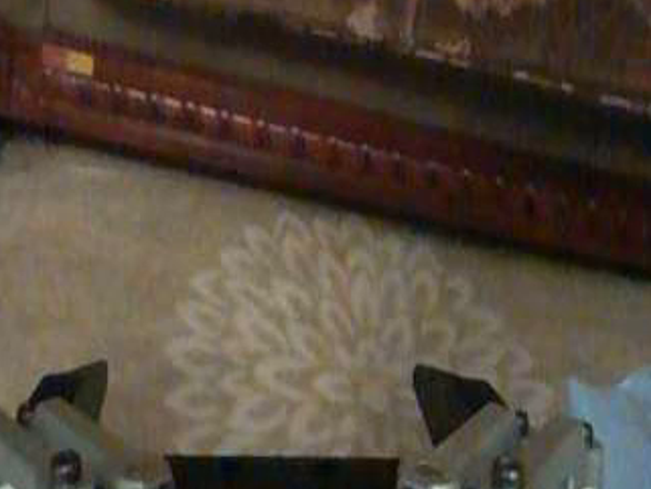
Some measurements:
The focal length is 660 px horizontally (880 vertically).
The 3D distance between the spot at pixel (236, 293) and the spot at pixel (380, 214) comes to 25 cm.
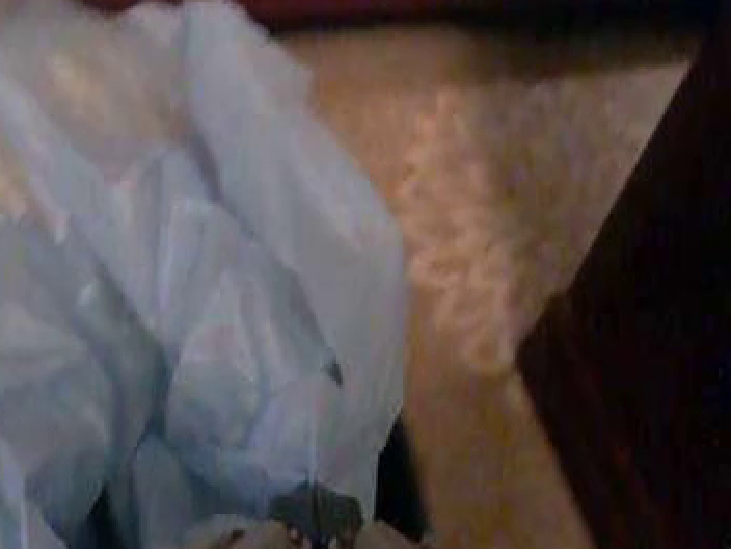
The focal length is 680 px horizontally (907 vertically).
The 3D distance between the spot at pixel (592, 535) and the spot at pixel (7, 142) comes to 52 cm.
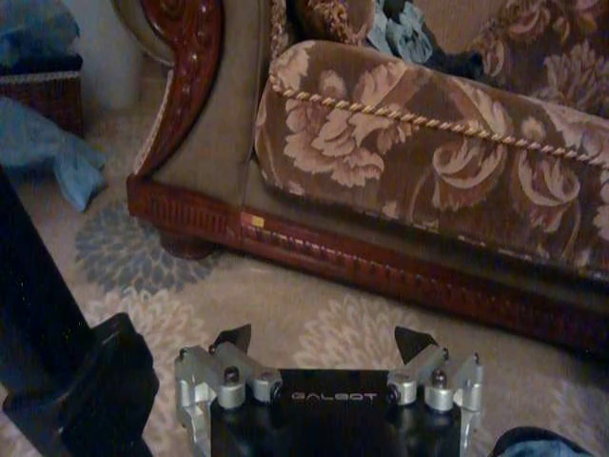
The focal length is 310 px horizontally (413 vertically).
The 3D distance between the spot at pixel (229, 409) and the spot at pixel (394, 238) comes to 66 cm.
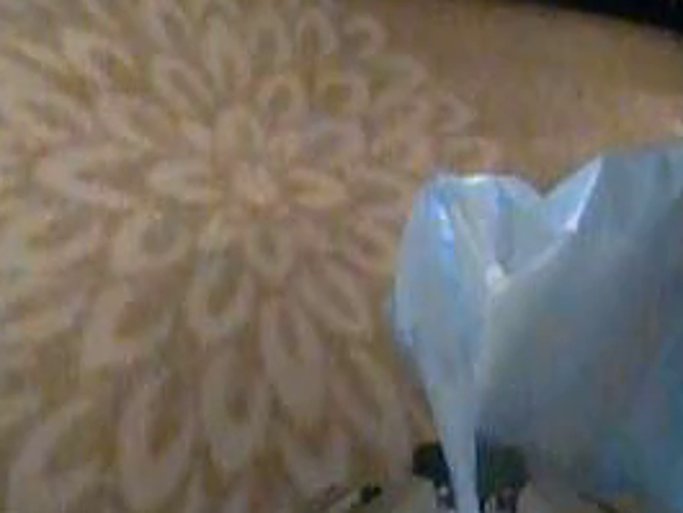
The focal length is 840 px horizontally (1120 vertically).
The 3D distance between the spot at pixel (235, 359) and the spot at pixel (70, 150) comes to 15 cm.
